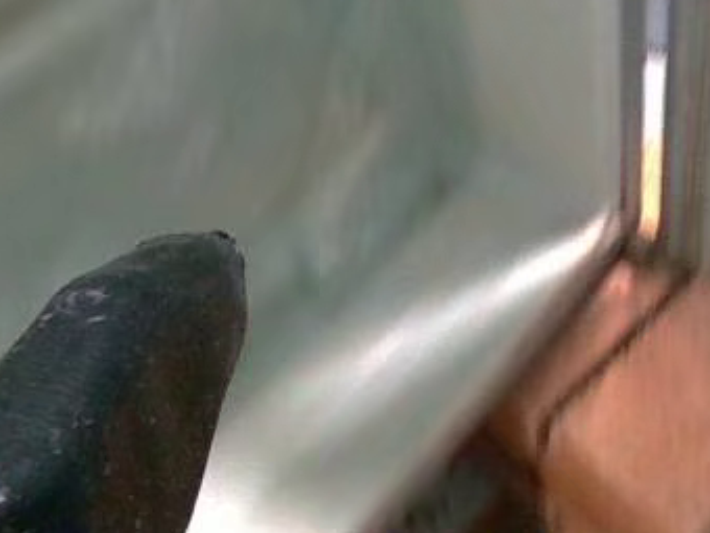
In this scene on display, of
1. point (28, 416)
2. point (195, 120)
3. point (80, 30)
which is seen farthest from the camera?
point (195, 120)

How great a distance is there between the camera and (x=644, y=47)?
344 millimetres

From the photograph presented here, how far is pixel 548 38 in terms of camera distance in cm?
37.6

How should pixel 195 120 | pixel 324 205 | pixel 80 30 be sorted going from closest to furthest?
pixel 80 30 < pixel 195 120 < pixel 324 205

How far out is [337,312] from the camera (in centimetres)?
43.3

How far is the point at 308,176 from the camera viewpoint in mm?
389

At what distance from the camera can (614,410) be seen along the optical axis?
43.7 centimetres

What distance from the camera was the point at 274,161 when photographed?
1.210 feet

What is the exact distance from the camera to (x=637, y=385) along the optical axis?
44.1 centimetres

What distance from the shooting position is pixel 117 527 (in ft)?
0.232

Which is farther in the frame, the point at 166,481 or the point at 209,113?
the point at 209,113

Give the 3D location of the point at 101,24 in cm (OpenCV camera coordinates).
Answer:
(-7.8, -7.5, 27.1)

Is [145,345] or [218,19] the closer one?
[145,345]

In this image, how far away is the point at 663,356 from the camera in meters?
0.447

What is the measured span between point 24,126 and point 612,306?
0.320 metres

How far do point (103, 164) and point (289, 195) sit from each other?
0.098m

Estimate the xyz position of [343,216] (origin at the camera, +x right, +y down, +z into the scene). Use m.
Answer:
(-0.004, -0.025, 0.420)

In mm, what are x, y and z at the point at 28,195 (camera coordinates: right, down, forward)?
(-104, -23, 289)

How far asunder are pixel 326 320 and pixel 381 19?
0.150 meters

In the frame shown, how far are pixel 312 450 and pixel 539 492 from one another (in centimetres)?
20.4

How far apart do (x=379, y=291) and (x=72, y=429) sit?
0.376m

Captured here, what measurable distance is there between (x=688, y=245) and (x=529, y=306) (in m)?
0.090
